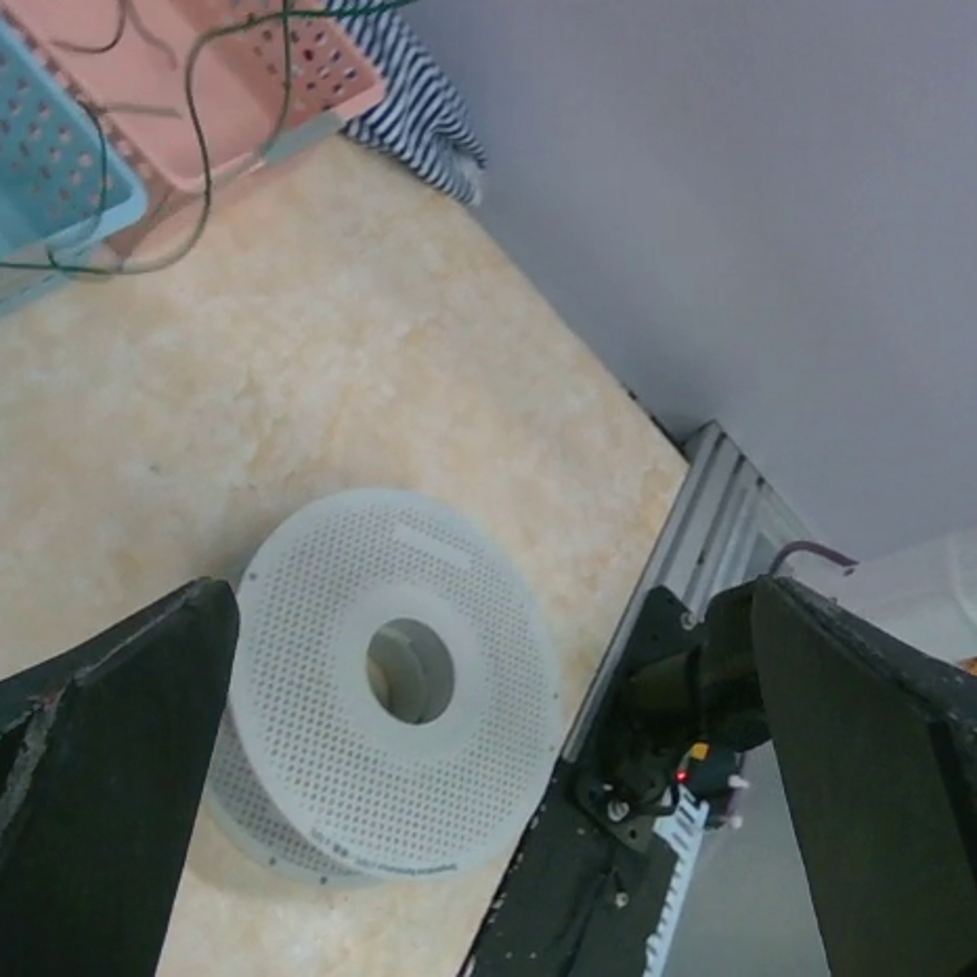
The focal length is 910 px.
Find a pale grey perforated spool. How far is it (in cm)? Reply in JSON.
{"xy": [393, 730], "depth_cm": 44.2}
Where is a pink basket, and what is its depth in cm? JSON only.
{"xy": [237, 91], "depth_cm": 63.5}
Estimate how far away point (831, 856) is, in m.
0.113
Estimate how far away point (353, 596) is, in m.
0.455
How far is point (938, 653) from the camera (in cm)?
46.4
